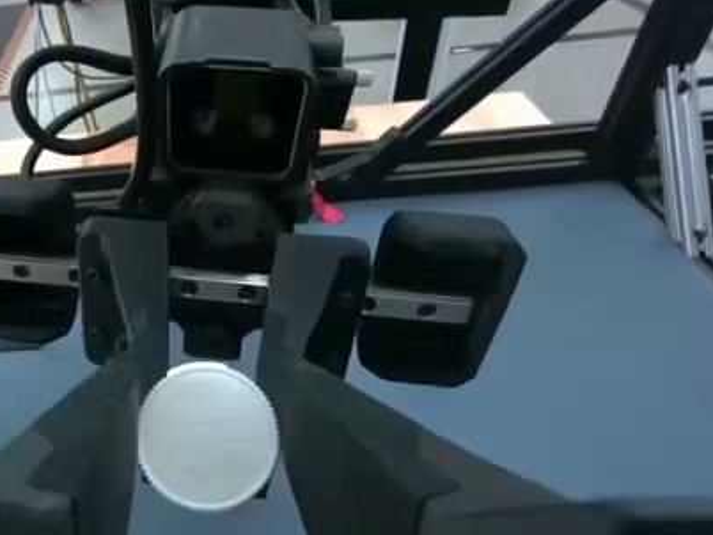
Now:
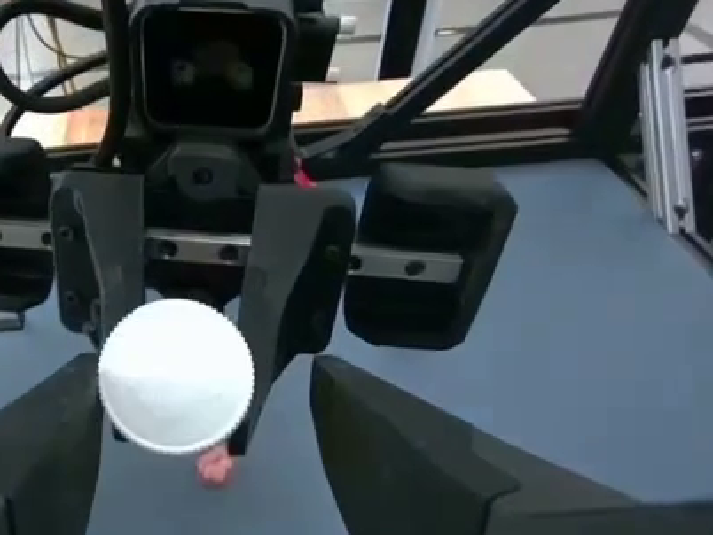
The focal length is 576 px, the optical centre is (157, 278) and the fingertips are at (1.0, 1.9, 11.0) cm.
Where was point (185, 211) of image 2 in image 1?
[205, 251]
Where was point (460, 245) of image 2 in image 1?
[471, 288]
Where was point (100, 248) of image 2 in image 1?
[126, 293]
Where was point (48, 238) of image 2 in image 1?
[75, 275]
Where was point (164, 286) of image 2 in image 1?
[184, 321]
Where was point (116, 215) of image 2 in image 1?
[141, 260]
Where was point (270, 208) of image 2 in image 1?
[289, 257]
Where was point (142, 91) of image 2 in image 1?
[167, 139]
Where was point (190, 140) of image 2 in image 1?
[212, 186]
